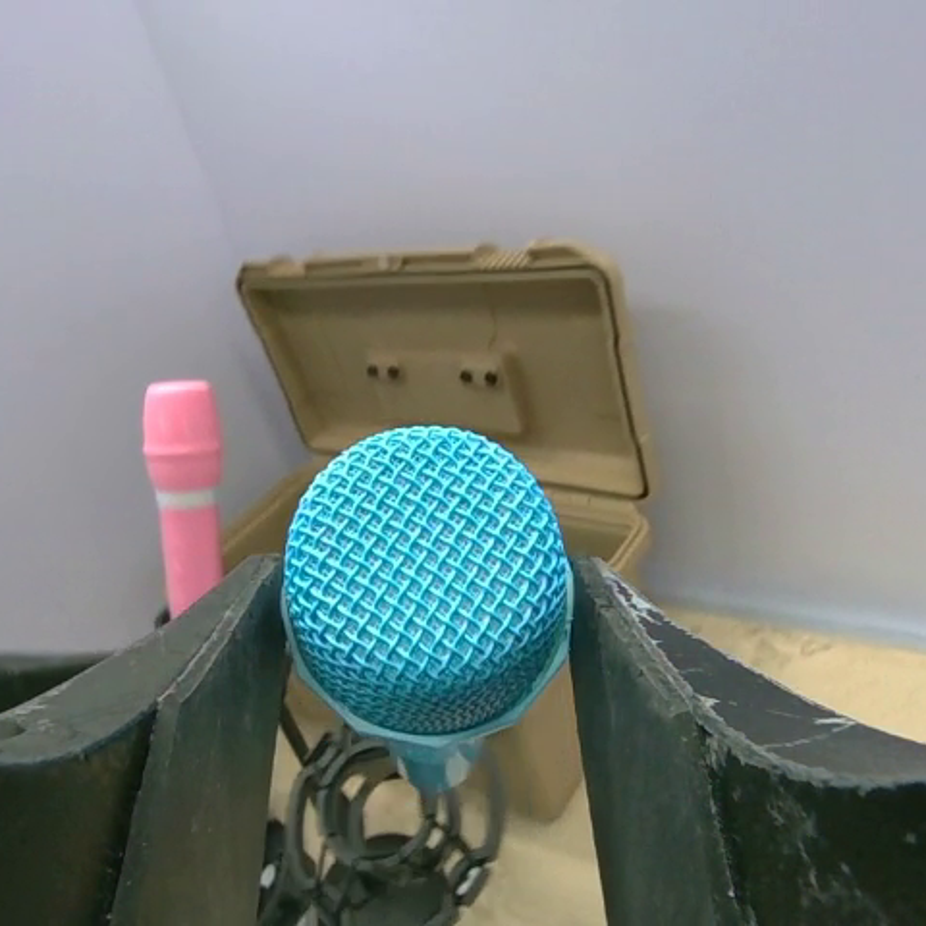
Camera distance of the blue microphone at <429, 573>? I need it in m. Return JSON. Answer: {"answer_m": 0.119}
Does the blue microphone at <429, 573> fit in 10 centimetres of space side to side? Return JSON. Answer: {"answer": true}
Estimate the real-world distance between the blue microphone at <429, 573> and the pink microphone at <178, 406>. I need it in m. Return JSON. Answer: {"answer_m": 0.387}
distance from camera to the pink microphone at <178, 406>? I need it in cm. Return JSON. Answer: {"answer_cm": 47.4}
